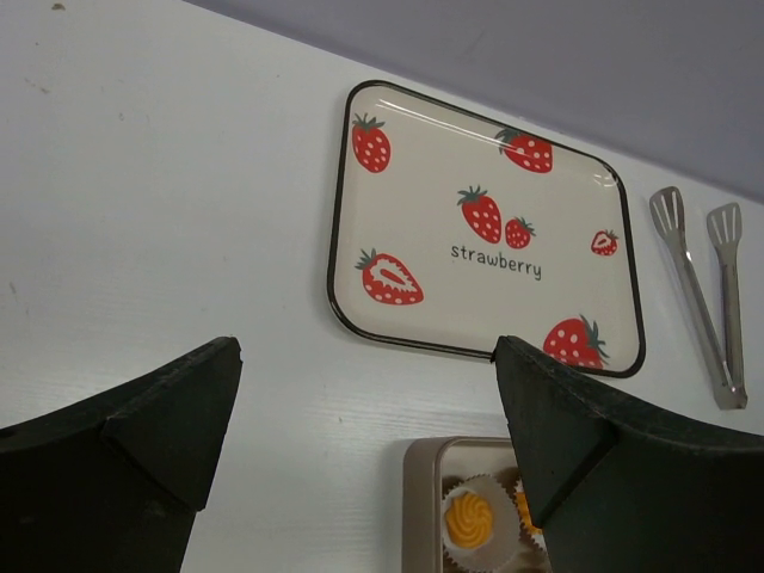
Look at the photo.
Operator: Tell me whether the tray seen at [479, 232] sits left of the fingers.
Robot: No.
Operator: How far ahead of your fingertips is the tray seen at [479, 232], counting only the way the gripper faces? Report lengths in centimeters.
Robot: Looks like 26.3 cm.
